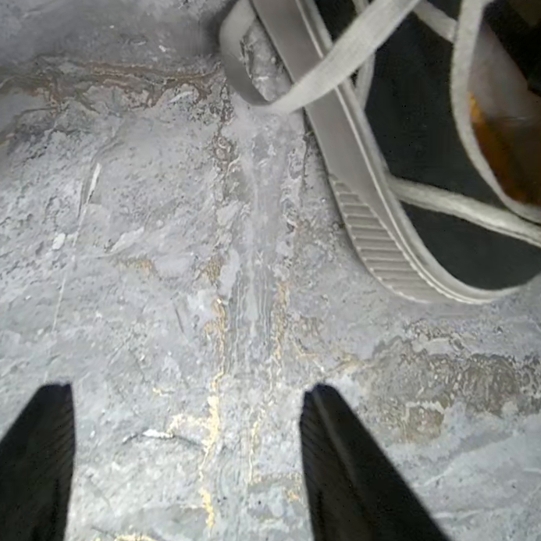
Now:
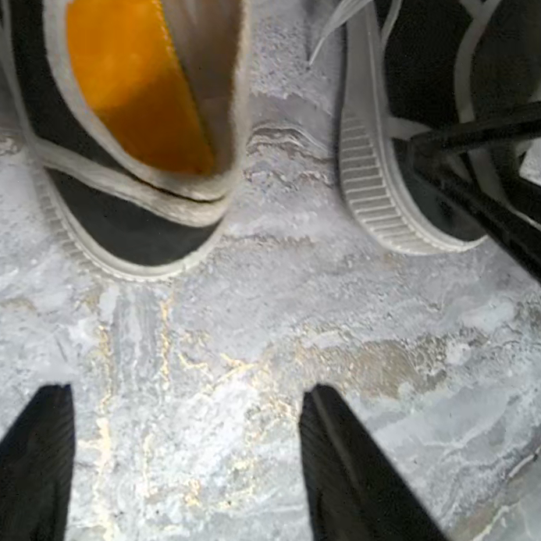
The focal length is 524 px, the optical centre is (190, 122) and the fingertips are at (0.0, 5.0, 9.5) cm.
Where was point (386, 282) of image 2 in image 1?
[499, 295]
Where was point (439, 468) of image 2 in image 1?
[537, 497]
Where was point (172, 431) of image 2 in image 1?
[280, 420]
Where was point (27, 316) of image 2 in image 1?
[148, 279]
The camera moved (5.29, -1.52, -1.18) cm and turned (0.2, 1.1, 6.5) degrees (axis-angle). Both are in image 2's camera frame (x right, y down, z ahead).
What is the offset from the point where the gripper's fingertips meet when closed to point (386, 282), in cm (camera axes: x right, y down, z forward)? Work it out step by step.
In image 1: (499, 295)
Lens distortion: small
Corrected for the turn = (499, 295) rotated by (-0.2, -1.1, -6.5) degrees = (503, 260)
Disparity in x = 503 - 386 = 117 px
Pixels from centre = 503 - 190 = 313 px
Depth = (focal length * move right - pixels from centre * move ahead) / disparity = (524 * 5.29 - 313 * (-1.18)) / 117 = (2771.96 - (-369.34)) / 117 = 3141.3 / 117 = 26.8 cm
Right of the camera ≈ 10.1 cm
Down from the camera ≈ 7.7 cm
Offset = (right, down, depth) - fingertips = (10.1, 7.7, 26.8) - (0.0, 5.0, 9.5) = (10.1, 2.7, 17.3) cm
Would the fingertips close on that exact spot? no
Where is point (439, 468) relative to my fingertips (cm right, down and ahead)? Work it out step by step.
In image 1: (537, 497)
Lens distortion: small
Corrected for the turn = (537, 497) rotated by (-0.2, -1.1, -6.5) degrees = (563, 454)
Disparity in x = 563 - 439 = 124 px
Pixels from centre = 563 - 190 = 373 px
Depth = (focal length * move right - pixels from centre * move ahead) / disparity = (524 * 5.29 - 373 * (-1.18)) / 124 = (2771.96 - (-440.14)) / 124 = 3212.1 / 124 = 25.9 cm
Right of the camera ≈ 12.4 cm
Down from the camera ≈ 16.1 cm
Offset = (right, down, depth) - fingertips = (12.4, 16.1, 25.9) - (0.0, 5.0, 9.5) = (12.4, 11.1, 16.4) cm
Would the fingertips close on that exact spot? no
